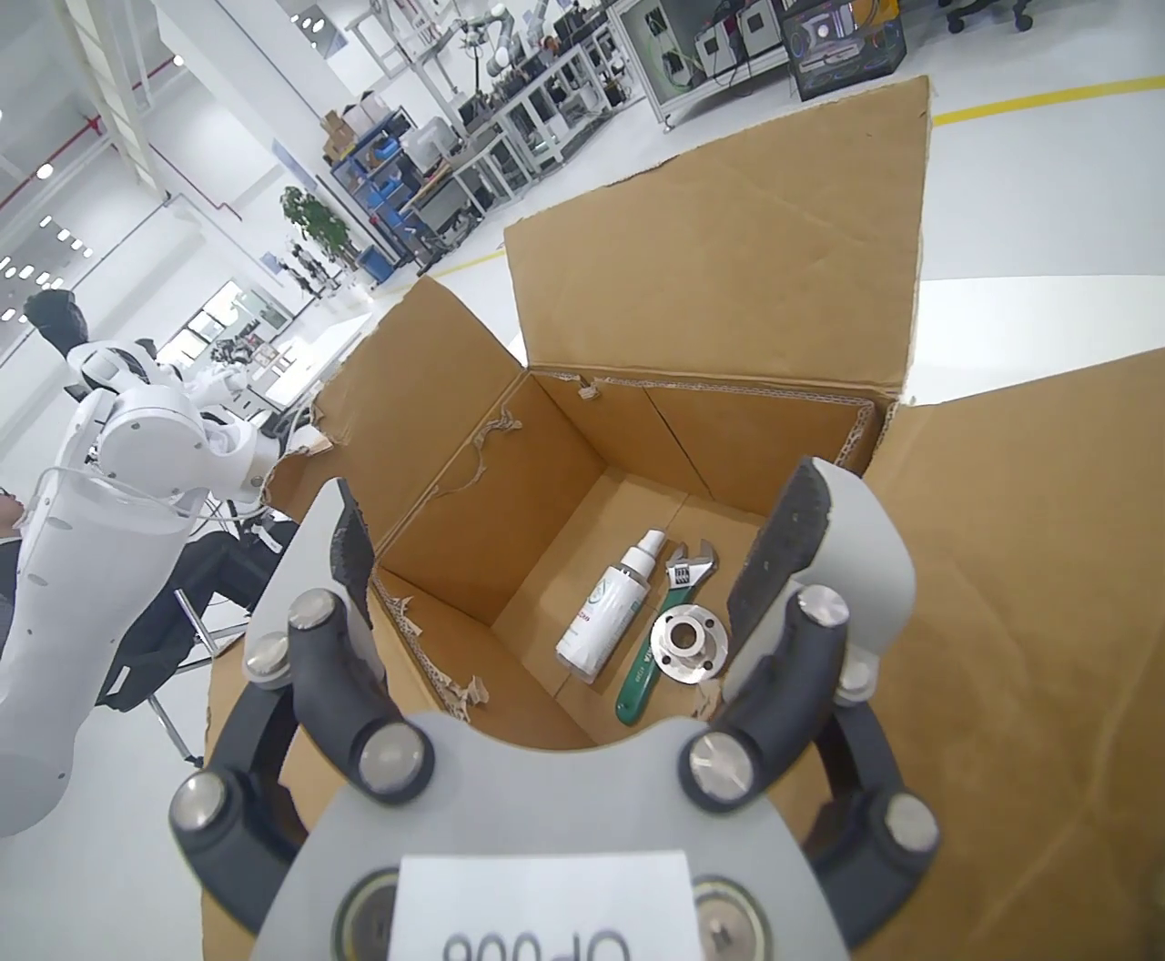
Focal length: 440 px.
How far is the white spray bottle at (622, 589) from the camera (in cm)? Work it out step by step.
Actual size ≈ 13.3 cm
Edges: (571, 668), (660, 531)
Size in the image = √((660 − 571)² + (668 − 531)²) = 163 px
Distance = focal length × actual size ÷ size in the image = 440 × 13.3 ÷ 163 = 35.9 cm
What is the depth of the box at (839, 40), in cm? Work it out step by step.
Actual size ≈ 52.0 cm
Edges: (787, 51), (901, 28)
Size in the image = √((901 − 787)² + (51 − 28)²) = 116 px
Distance = focal length × actual size ÷ size in the image = 440 × 52.0 ÷ 116 = 197.2 cm
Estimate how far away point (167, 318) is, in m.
5.019
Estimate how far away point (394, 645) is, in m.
0.257
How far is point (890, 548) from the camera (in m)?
0.079
